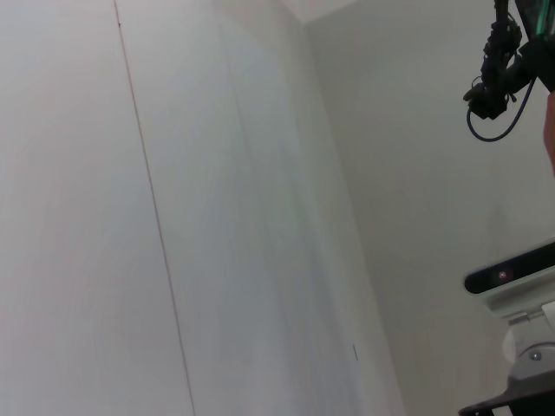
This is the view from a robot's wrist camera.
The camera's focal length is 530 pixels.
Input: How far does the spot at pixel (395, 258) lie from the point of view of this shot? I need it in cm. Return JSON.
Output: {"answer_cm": 177.5}
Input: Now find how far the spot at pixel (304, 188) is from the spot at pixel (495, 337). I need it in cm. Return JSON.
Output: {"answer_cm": 79.5}
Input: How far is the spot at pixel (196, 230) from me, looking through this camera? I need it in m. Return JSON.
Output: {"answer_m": 0.853}
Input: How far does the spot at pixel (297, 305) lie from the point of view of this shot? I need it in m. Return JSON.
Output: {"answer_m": 1.143}
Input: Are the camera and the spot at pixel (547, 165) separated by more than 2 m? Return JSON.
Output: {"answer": false}
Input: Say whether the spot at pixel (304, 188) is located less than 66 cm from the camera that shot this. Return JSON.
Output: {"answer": false}
